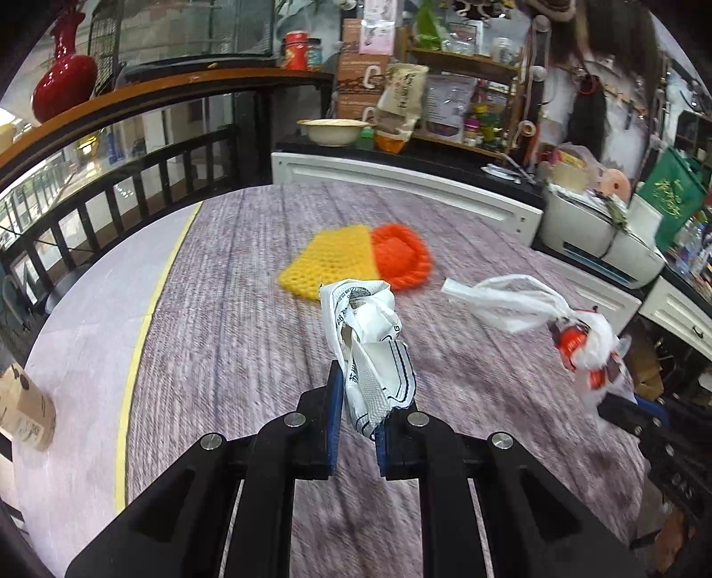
Input: From where this photo was taken, how far away is the spot at (374,484)? Answer in a sentence.
Output: As far as I can tell, the spot at (374,484) is 14.2 cm from the camera.
Input: is the table near (223,276) closer than 10 cm to the camera
(Y/N)
Output: N
Input: How far off is the crumpled white wrapper near (367,343) from whoever took this picture? Answer in a sentence.
Output: The crumpled white wrapper near (367,343) appears at a camera distance of 11.5 cm.
Input: what depth is the spot at (295,445) at
Answer in a sentence.
Output: The depth of the spot at (295,445) is 7.2 cm.
Input: The spot at (367,202) is less than 19 cm from camera, true? (Y/N)
Output: N
Input: At what distance from the camera does the spot at (150,176) appear? Answer in a sentence.
Output: The range from the camera to the spot at (150,176) is 85.0 cm.
Input: Range to the spot at (252,218)? Answer in a sentence.
Output: The distance from the camera to the spot at (252,218) is 39.2 cm.
